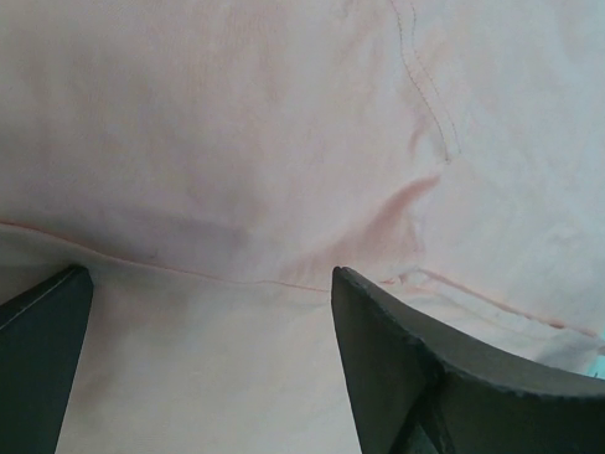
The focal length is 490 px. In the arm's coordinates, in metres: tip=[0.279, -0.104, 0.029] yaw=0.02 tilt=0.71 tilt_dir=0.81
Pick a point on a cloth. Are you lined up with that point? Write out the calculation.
Cloth: at (215, 101)
Where the gripper would land if lowered vertically: (177, 249)
Error right in the image ≈ 0.014 m
Error up in the image ≈ 0.050 m
Image right, in the arm's axes = (cos(yaw), sin(yaw)) = (cos(0.02), sin(0.02)) = (1.000, 0.020)
Image up, in the arm's axes = (-sin(yaw), cos(yaw)) = (-0.020, 1.000)
Move = error right × image right + error up × image up = 0.014 × (1.000, 0.020) + 0.050 × (-0.020, 1.000) = (0.013, 0.050) m
Goal = tip + move = (0.279, -0.104) + (0.013, 0.050) = (0.292, -0.054) m
Distance to move = √(0.013² + 0.050²) = 0.052 m
Lined up (within 0.02 m)? 0.052 ≥ 0.02, so no
